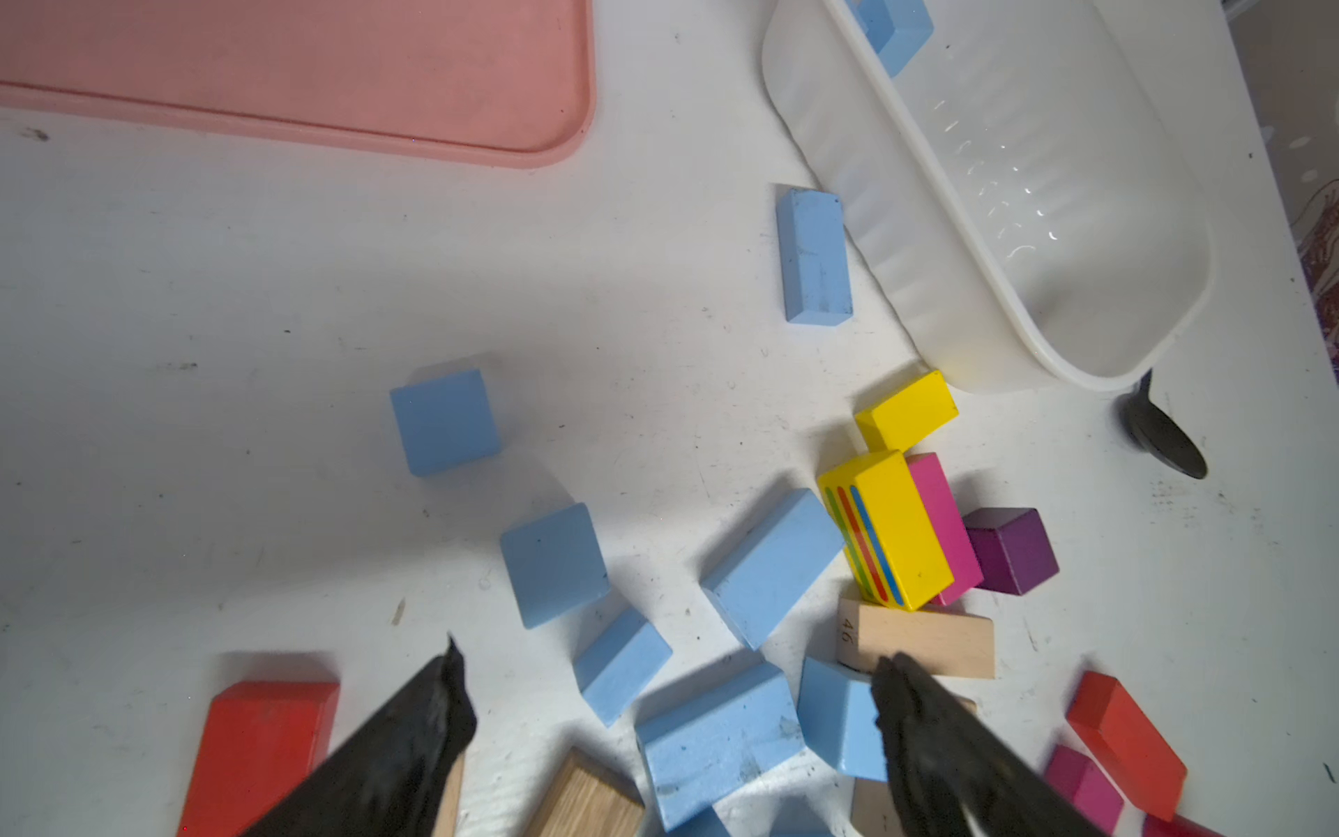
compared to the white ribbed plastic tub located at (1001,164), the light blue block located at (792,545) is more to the left in this shot.
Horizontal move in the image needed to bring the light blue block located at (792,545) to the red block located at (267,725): left.
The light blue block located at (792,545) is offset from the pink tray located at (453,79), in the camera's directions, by 143 millimeters right, 184 millimeters down and 6 millimeters back.
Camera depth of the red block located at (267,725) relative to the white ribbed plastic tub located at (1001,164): closer.
